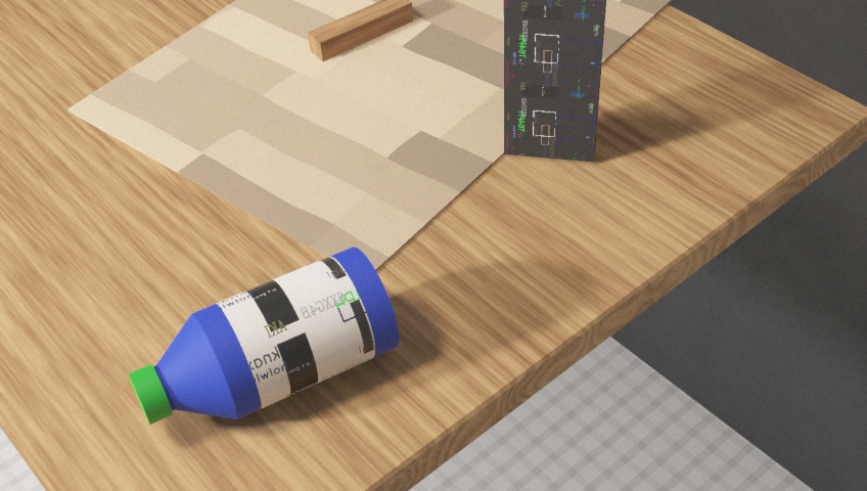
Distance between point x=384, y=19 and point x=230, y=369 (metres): 0.380
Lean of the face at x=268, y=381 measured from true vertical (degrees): 13
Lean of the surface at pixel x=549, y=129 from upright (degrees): 0
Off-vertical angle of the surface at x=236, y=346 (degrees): 59
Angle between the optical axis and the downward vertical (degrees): 45
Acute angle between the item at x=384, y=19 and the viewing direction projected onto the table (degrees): 56
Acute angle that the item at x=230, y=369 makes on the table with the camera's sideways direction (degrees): 29
